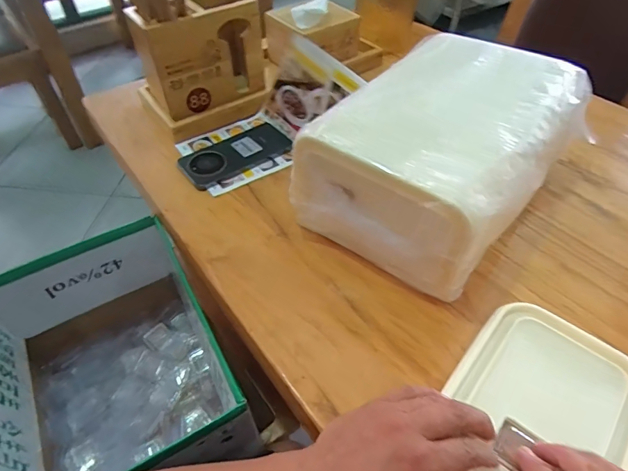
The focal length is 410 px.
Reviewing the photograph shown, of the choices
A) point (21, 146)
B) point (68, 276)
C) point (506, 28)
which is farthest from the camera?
point (21, 146)

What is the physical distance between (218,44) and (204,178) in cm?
19.6

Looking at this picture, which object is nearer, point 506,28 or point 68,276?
point 68,276

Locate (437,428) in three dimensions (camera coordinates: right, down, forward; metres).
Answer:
(0.087, 0.138, 0.294)

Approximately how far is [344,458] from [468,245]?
20.0 centimetres

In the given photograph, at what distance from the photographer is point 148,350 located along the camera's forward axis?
0.646 meters

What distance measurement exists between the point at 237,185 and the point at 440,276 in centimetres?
29.3

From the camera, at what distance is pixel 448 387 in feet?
1.194

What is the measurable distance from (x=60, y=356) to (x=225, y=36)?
0.552 meters

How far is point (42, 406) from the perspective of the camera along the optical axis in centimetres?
54.6

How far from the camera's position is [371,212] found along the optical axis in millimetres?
407

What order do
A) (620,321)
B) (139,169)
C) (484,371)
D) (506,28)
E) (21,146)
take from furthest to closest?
(21,146)
(506,28)
(139,169)
(620,321)
(484,371)

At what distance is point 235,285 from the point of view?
1.436 ft

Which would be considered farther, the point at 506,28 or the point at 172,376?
the point at 506,28

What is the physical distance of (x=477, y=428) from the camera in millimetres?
303

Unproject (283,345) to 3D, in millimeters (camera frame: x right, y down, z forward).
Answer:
(-31, 109, 400)

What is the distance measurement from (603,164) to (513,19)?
766mm

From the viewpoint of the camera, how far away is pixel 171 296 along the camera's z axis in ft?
2.209

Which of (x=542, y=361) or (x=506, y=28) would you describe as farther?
(x=506, y=28)

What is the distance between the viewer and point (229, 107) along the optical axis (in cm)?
64.6

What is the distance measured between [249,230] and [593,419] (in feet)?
1.232

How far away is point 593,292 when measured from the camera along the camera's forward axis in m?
0.446

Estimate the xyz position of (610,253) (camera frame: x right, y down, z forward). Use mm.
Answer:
(338, 21, 479)
